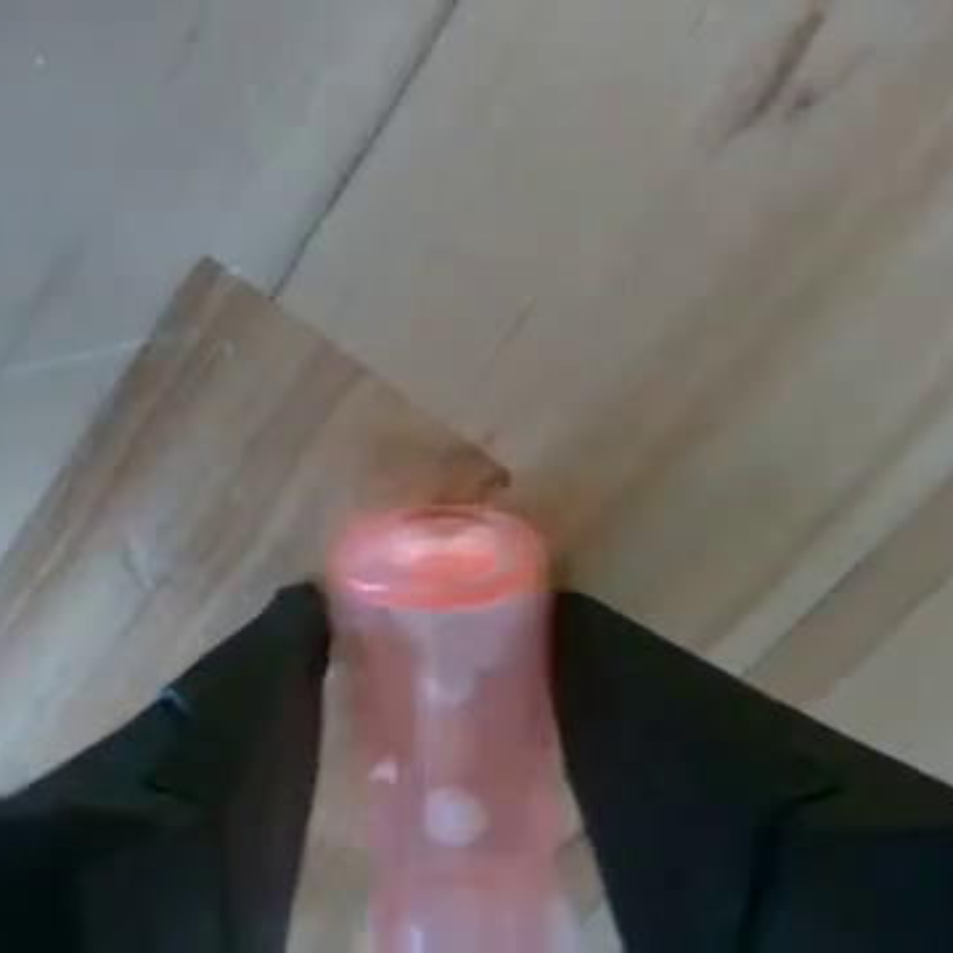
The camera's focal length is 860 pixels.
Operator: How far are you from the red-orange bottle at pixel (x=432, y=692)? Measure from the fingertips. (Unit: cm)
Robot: 1.4
